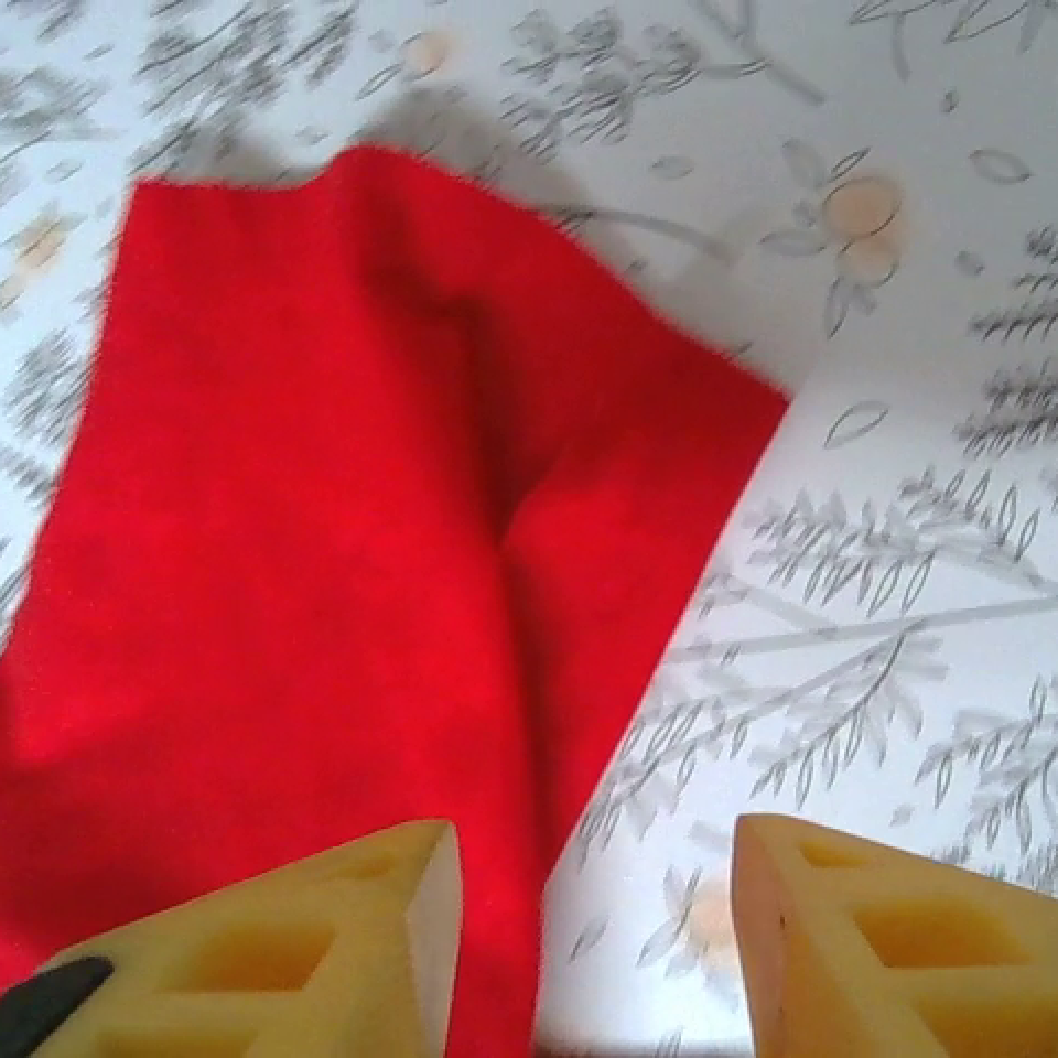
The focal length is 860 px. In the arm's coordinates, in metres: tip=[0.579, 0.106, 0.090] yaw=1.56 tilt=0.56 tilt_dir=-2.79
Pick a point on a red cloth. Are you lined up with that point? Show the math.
Red cloth: at (400, 490)
Going straight down, the gripper lands at: (673, 749)
Error right in the picture ≈ -0.050 m
Error up in the picture ≈ 0.049 m
Picture right, in the arm's axes = (cos(yaw), sin(yaw)) = (cos(1.56), sin(1.56)) = (0.011, 1.000)
Picture up, in the arm's axes = (-sin(yaw), cos(yaw)) = (-1.000, 0.011)
Move = error right * picture right + error up * picture up = -0.050 * (0.011, 1.000) + 0.049 * (-1.000, 0.011) = (-0.050, -0.049) m
Target = tip + move = (0.579, 0.106) + (-0.050, -0.049) = (0.529, 0.057) m
Length of the move = sqrt((-0.050)^2 + (-0.049)^2) = 0.070 m
Lined up (within 0.02 m)? 0.070 >= 0.02, so no
